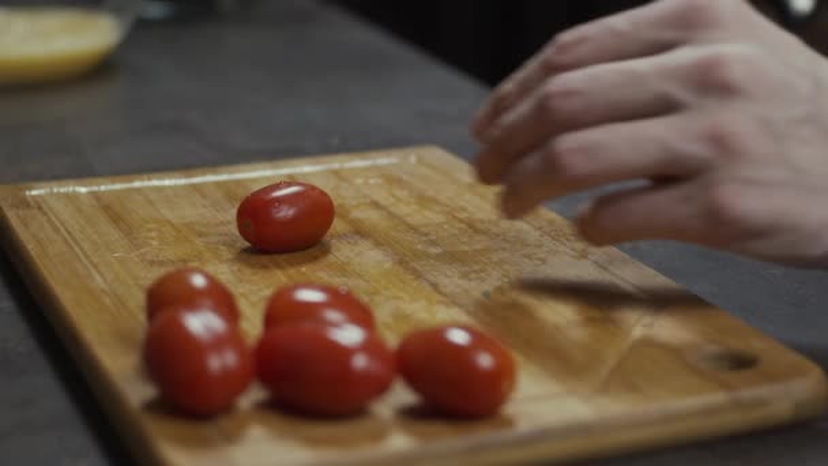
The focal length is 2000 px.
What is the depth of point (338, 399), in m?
0.532
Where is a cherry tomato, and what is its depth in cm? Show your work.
Pixel: (324, 367)
Opposite edges: (256, 361), (394, 374)
Span in pixels = √((394 - 256)² + (374 - 361)²) = 139 px
Actual span ≈ 3.7 cm
Depth = focal length × actual span / span in pixels = 2000 × 3.7 / 139 = 53.2 cm
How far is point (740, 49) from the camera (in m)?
0.602
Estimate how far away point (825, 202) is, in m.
0.592
